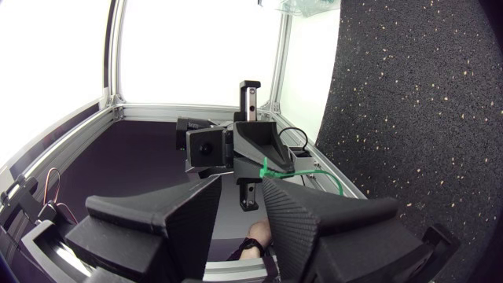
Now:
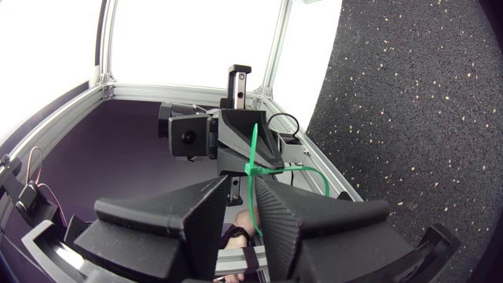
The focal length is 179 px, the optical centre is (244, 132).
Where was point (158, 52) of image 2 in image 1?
[166, 73]
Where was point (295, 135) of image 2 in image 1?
[305, 148]
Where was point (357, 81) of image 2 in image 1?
[360, 91]
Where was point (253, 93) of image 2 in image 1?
[261, 109]
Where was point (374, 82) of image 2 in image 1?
[376, 91]
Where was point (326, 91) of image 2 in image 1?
[332, 103]
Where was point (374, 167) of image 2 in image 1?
[382, 173]
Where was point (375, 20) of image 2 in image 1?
[373, 30]
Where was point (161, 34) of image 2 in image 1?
[168, 56]
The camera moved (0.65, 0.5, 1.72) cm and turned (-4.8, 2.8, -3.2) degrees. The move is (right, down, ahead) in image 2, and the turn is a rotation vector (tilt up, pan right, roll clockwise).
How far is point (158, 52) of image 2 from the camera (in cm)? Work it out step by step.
In image 1: (166, 73)
Lens distortion: too large to triangulate
Depth ≈ 63.7 cm
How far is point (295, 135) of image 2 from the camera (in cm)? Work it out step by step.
In image 1: (305, 148)
Lens distortion: small
With the camera's turn undone = (305, 148) rotated by (4.8, -2.8, 3.2) degrees = (295, 136)
Disparity in y = 136 - 135 = 1 px, too small to triangulate
Depth ≈ 49.9 cm
